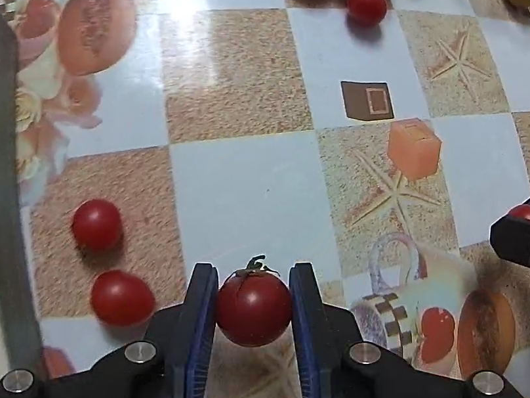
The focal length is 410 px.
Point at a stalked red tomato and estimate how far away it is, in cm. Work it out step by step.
Pixel: (255, 308)
Endpoints: (222, 331), (284, 283)
Apparent size = √((284 − 222)² + (331 − 283)²) = 78 px
True size ≈ 2.2 cm
Depth = focal length × true size / apparent size = 410 × 2.2 / 78 = 11.6 cm
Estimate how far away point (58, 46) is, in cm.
16.8
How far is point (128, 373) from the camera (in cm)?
7.0
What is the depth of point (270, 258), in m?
0.160
